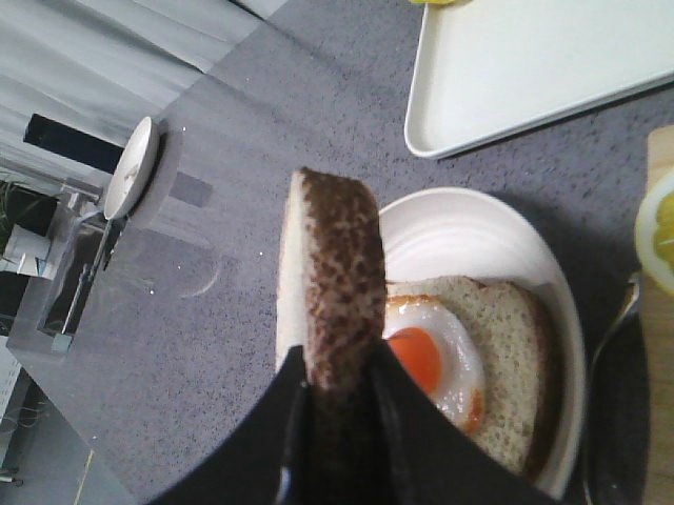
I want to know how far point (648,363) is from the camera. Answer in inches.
around 7 in
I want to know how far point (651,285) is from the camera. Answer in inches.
around 7 in
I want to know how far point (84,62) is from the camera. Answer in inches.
around 36 in
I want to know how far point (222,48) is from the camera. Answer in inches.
around 31 in
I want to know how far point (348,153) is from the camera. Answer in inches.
around 16 in
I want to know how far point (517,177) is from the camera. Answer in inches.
around 11 in
